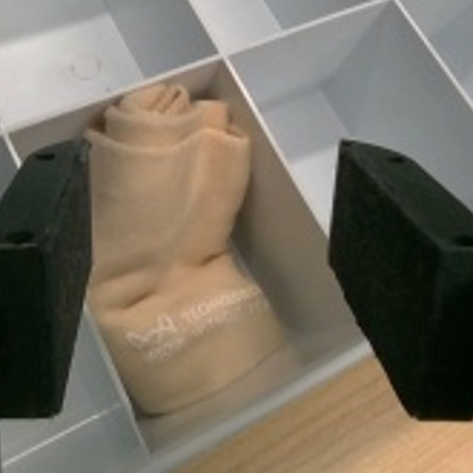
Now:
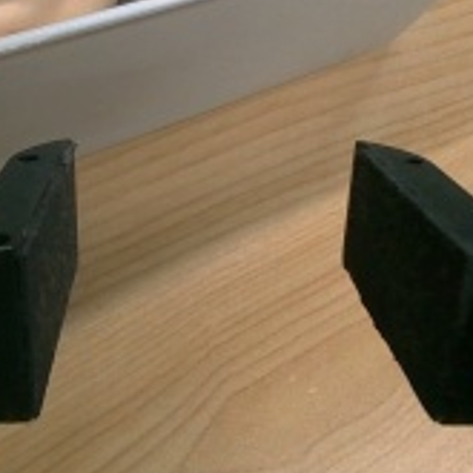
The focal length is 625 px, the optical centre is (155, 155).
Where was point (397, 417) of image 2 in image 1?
out of view
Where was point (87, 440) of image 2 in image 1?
out of view
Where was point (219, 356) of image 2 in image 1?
out of view
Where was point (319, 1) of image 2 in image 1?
hidden
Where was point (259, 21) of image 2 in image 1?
hidden
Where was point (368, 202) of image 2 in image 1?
on the gripper
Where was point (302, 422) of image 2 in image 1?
out of view
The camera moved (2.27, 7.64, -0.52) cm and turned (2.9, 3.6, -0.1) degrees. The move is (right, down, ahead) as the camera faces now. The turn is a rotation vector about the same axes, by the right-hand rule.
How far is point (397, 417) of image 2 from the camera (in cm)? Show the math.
In image 1: out of view, so can't triangulate
Depth ≈ 17.6 cm
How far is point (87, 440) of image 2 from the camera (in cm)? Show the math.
In image 1: out of view, so can't triangulate
Depth ≈ 15.6 cm
